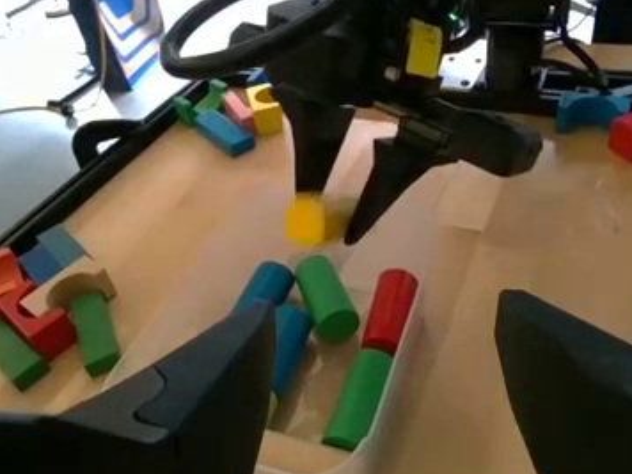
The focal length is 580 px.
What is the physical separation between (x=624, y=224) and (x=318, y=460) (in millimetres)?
306

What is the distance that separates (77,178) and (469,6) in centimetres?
44.3

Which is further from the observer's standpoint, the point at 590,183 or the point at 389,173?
the point at 590,183

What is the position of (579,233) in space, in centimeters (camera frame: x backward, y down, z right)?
(-44.7, -0.3, 20.6)

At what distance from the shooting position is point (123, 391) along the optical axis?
66 millimetres

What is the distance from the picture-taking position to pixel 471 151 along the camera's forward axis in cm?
27.0

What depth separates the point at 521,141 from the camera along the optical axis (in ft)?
0.862

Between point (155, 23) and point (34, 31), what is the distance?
1266 millimetres

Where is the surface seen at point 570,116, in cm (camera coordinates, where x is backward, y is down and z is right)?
(-54.6, -11.6, 24.4)

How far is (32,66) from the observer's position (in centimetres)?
337.2

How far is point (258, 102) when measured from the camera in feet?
2.100

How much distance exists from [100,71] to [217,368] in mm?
3162

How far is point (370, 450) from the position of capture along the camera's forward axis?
1.027 feet

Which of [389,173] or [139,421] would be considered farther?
[389,173]

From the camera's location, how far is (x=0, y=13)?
396.6cm

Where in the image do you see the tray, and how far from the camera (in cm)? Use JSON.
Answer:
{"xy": [274, 466], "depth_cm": 31.0}

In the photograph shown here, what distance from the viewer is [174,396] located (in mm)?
65

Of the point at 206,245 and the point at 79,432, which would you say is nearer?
the point at 79,432
